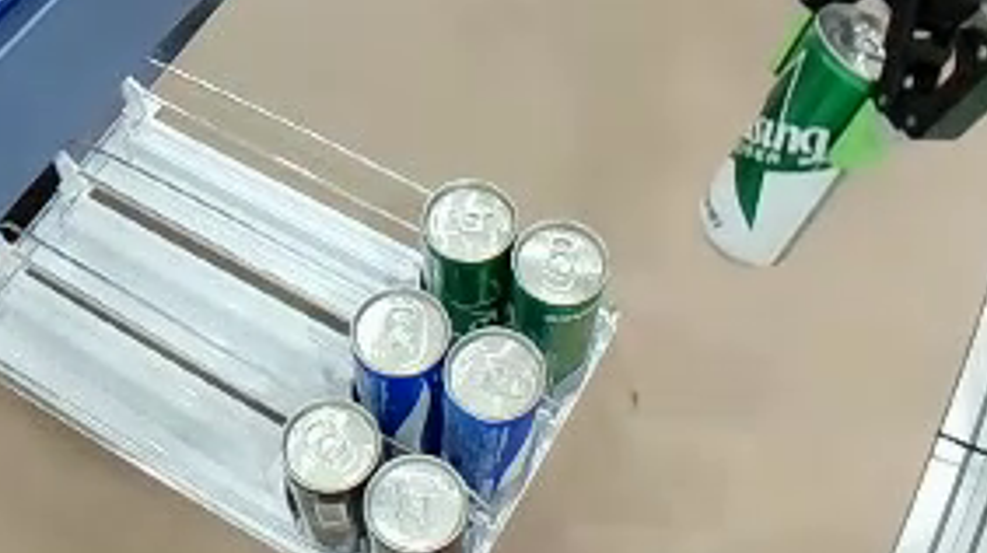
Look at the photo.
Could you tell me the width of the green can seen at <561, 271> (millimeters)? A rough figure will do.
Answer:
46 mm.
